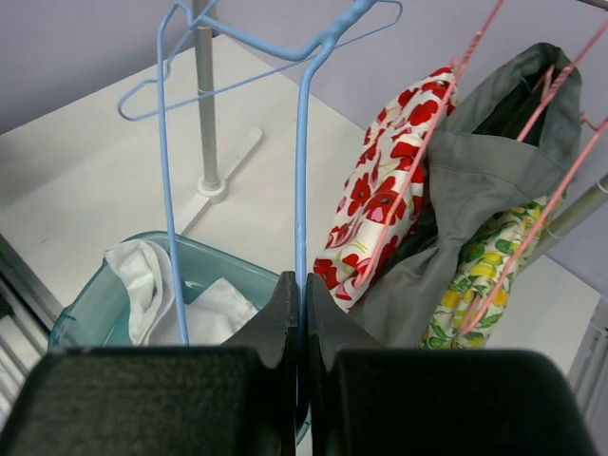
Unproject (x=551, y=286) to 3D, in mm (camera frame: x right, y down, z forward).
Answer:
(479, 107, 724)

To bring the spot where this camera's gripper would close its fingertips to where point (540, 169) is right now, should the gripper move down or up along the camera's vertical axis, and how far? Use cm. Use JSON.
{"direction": "up", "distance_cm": 7.8}

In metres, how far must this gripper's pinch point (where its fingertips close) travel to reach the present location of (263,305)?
0.490

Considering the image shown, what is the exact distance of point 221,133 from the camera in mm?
822

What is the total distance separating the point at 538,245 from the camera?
47.6 cm

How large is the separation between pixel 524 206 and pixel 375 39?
47.7 centimetres

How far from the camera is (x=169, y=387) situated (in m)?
0.032

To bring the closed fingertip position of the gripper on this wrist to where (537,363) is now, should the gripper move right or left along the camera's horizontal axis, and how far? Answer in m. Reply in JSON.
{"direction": "right", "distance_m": 0.023}

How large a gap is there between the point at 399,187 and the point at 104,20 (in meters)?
0.791

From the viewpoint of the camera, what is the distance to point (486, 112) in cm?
49.9

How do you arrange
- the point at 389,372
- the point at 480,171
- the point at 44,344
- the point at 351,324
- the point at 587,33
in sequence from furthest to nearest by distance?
the point at 44,344 → the point at 587,33 → the point at 480,171 → the point at 351,324 → the point at 389,372

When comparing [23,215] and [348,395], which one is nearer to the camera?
[348,395]

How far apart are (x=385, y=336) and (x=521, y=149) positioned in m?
0.226

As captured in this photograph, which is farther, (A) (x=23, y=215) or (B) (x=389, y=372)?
(A) (x=23, y=215)

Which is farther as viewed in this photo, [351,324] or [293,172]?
[293,172]

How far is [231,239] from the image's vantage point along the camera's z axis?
0.689 metres

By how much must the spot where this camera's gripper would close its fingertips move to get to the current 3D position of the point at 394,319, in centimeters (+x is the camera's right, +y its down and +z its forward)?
(9.1, 7.0, 23.0)

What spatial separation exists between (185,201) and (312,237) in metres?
0.254

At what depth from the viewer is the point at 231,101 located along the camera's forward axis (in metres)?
0.880

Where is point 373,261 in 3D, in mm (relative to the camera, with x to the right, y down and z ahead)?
(63, 28, 356)

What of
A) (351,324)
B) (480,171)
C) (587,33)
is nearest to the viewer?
(351,324)

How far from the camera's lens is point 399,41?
0.688 meters

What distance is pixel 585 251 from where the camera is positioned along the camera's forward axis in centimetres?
70.1

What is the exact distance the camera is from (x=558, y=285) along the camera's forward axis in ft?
2.387

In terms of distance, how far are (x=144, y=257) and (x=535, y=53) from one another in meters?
0.610

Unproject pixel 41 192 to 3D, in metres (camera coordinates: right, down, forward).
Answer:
(-0.500, -0.075, 0.690)

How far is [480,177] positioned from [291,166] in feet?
1.622
